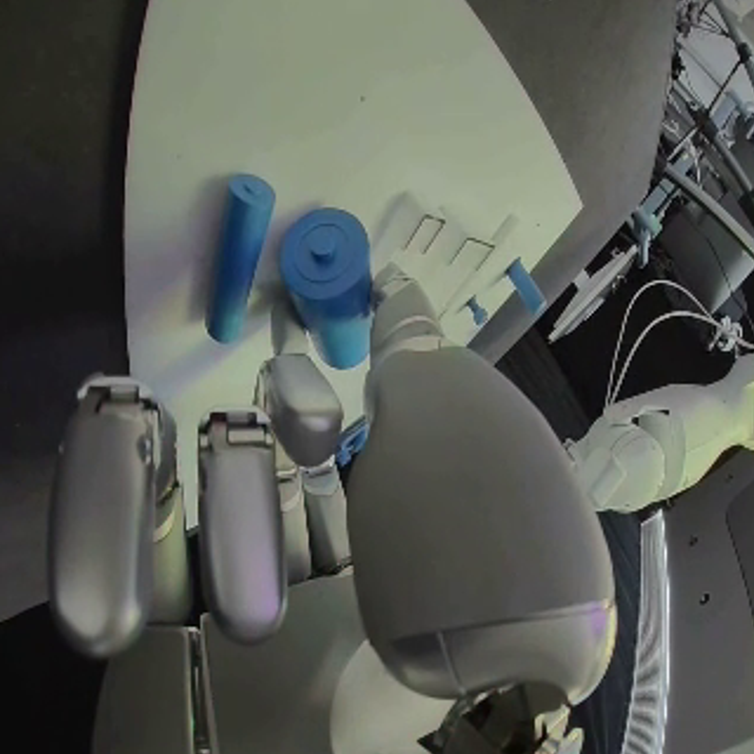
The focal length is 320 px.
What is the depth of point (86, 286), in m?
0.076
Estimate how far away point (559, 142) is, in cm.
16.3
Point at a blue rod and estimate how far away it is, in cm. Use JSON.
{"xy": [236, 255], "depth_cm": 8.8}
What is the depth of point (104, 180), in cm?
6.1
